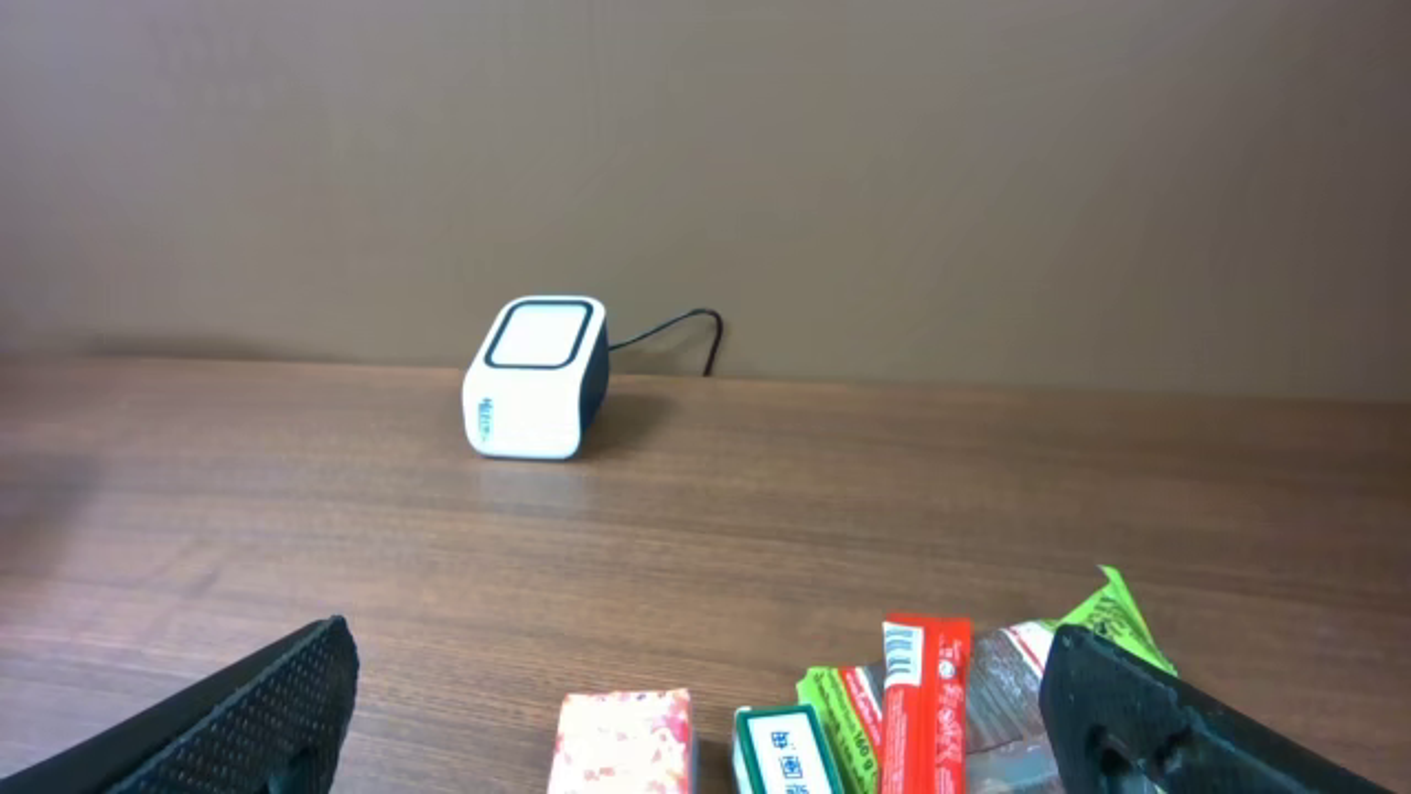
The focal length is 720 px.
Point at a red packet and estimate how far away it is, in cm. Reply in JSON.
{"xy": [922, 640], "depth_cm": 27.4}
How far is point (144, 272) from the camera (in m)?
0.728
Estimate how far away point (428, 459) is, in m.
0.530
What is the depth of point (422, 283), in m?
0.671
